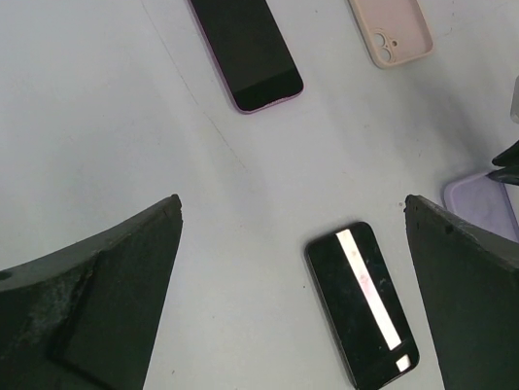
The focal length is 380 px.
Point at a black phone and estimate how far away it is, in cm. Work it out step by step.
Location: (243, 35)
Edge pixels: (211, 49), (274, 21)
Size in the image = sqrt((274 - 211)^2 + (49 - 21)^2) = 69 px
Real size: about 6.9 cm
Distance from the camera = focal length * real size / size in the image = 380 * 6.9 / 69 = 38.0 cm
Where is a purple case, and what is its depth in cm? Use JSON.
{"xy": [474, 197], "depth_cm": 40.7}
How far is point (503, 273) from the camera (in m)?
0.078
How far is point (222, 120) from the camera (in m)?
0.350
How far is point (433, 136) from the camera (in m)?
0.407
